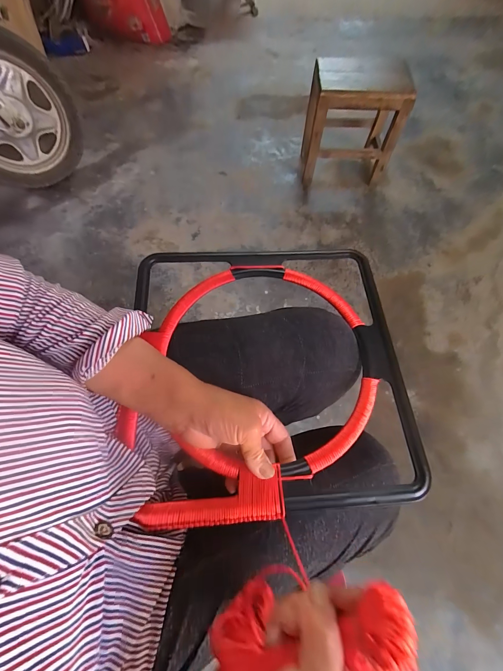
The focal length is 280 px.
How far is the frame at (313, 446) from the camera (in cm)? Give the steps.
Endpoints: (140, 265), (425, 495)
Real span ≈ 44.4 cm
Apparent span = √((425 - 140)² + (495 - 265)²) = 366 px
Depth = focal length · real span / apparent span = 280 · 44.4 / 366 = 34.0 cm
